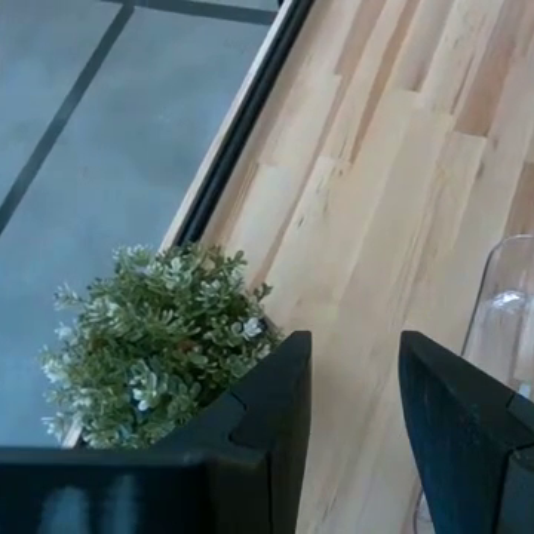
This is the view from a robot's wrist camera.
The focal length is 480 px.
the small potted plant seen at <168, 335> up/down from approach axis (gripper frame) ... down by 8.3 centimetres
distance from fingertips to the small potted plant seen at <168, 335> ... 21.3 centimetres
